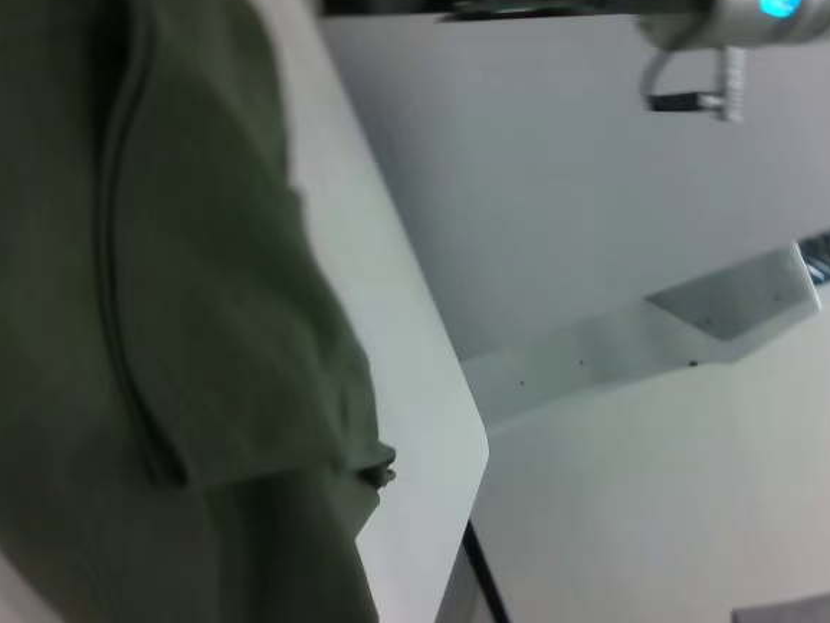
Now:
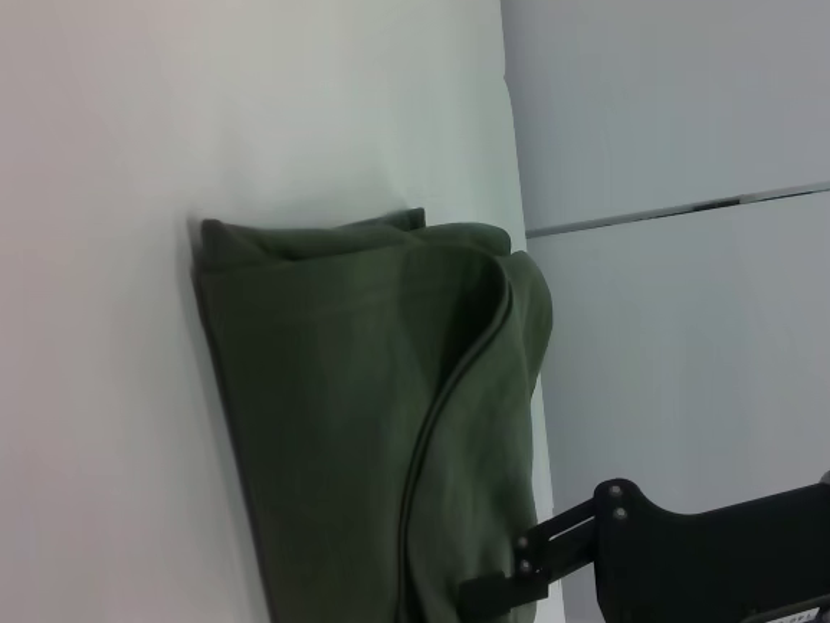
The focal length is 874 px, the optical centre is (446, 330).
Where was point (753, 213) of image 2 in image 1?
out of view
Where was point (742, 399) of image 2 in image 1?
[585, 82]
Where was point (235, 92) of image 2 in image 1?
out of view
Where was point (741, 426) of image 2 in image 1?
[589, 112]
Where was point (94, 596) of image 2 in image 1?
out of view
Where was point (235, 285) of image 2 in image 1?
out of view
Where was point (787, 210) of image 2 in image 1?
out of view
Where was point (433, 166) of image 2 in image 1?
out of view
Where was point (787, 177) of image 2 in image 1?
out of view
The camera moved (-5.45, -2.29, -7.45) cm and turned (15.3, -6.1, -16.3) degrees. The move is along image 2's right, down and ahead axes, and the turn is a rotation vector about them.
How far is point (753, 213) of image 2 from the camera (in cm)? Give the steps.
Match in image 1: out of view, so can't triangulate
Depth ≈ 80.5 cm
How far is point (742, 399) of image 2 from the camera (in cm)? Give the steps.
Match in image 1: (585, 82)
Lens distortion: small
Corrected for the turn = (585, 82) rotated by (-15.3, 6.1, 16.3) degrees = (707, 377)
Disparity in x = 707 - 742 = -35 px
Pixels from centre = 707 - 446 = 261 px
Depth = (focal length * move right - pixels from centre * move ahead) / disparity = (874 * (-5.45) - 261 * (-7.45)) / (-35) = (-4763.3 - (-1944.45)) / (-35) = -2818.85 / (-35) = 80.5 cm
